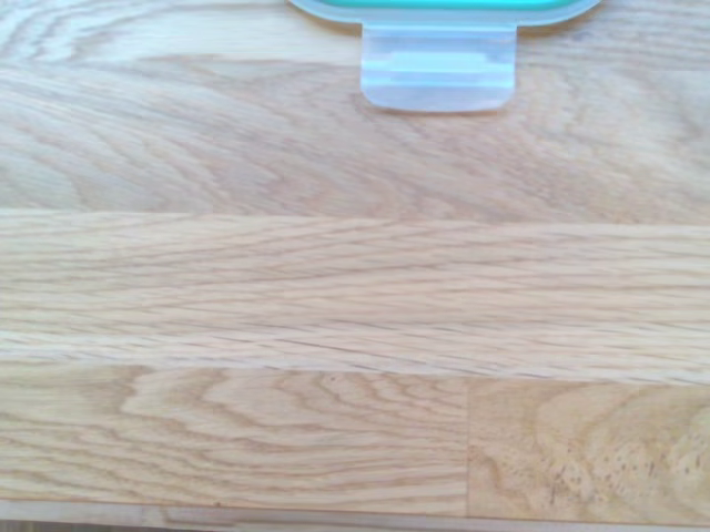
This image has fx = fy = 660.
I'd like the distance from the camera to point 675,98.
8.6 inches

Taking depth into account, what's the distance between point 61,26 and point 193,87?
2.0 inches

What's the distance to point 137,443 from the camera position?
8.6 inches

